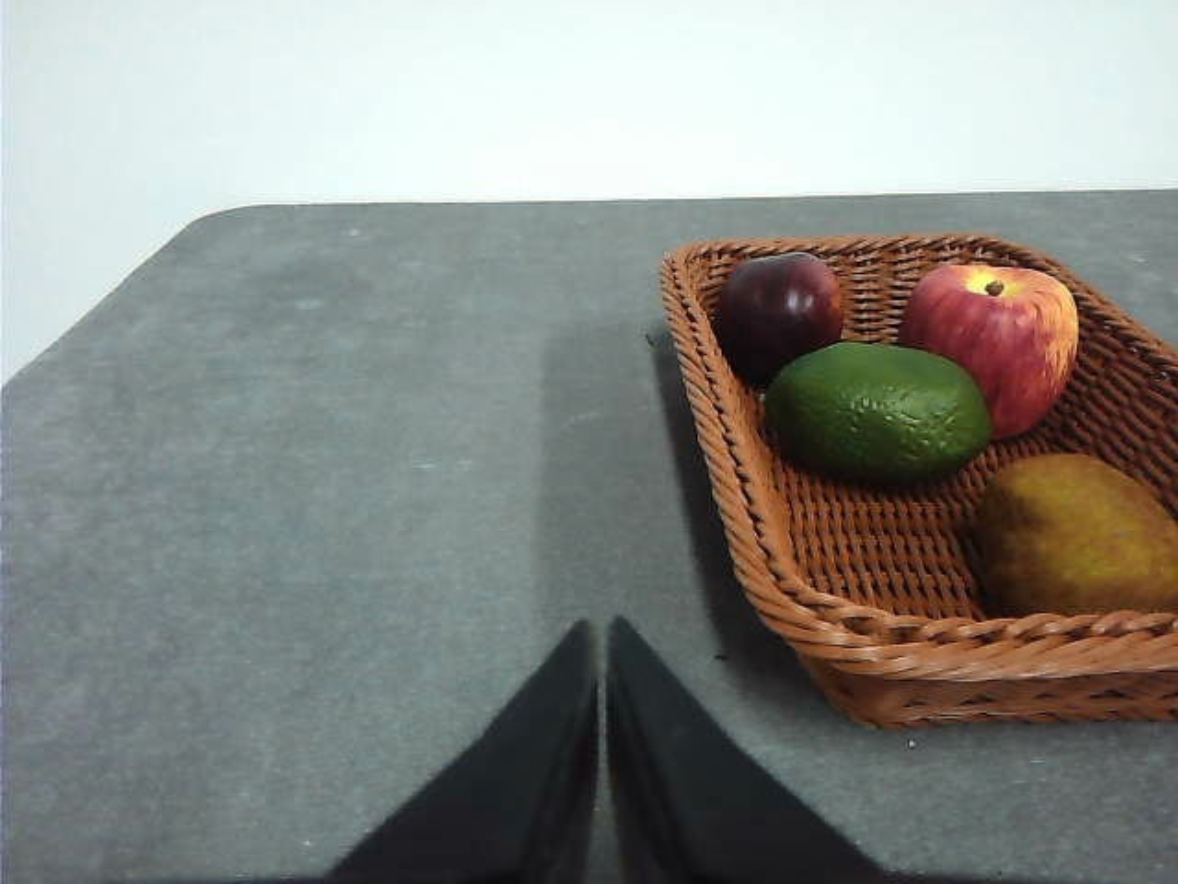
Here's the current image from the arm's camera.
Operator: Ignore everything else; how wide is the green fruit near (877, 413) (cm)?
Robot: About 5.4 cm
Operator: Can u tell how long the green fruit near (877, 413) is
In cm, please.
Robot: About 8.4 cm
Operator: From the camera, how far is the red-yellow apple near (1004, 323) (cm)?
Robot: About 33.3 cm
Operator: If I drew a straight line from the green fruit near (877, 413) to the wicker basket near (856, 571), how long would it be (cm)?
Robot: About 5.9 cm
